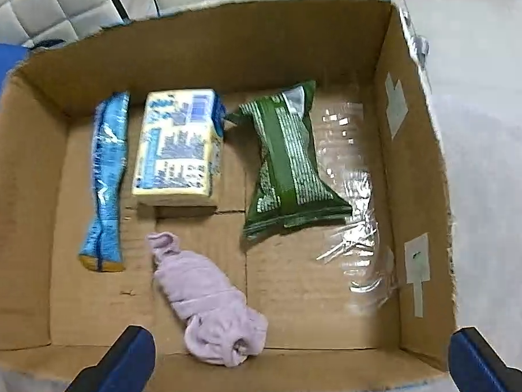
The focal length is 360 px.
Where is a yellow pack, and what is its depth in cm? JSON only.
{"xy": [179, 151], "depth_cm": 26.6}
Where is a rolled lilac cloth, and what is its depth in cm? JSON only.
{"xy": [208, 292], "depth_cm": 24.3}
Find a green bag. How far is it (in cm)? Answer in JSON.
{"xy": [289, 160], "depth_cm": 25.5}
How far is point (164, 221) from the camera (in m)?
0.299
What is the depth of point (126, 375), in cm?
8.0
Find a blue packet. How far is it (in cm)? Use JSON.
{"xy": [107, 177], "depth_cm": 28.1}
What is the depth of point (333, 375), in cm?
19.9
